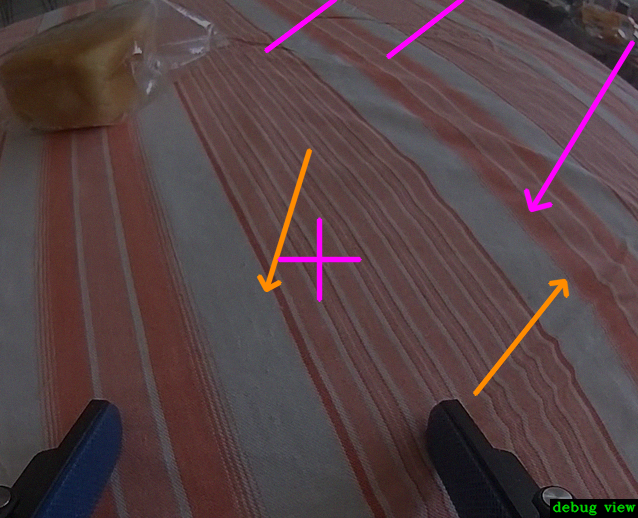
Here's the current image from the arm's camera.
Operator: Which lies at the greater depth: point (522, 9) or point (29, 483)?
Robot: point (522, 9)
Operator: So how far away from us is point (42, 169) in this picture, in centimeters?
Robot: about 18.4 centimeters
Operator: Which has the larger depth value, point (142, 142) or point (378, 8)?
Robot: point (378, 8)
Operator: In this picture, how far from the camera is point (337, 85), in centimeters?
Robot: about 24.4 centimeters
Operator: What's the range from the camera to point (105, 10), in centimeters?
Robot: about 19.9 centimeters
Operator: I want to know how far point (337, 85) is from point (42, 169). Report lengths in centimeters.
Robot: about 16.7 centimeters
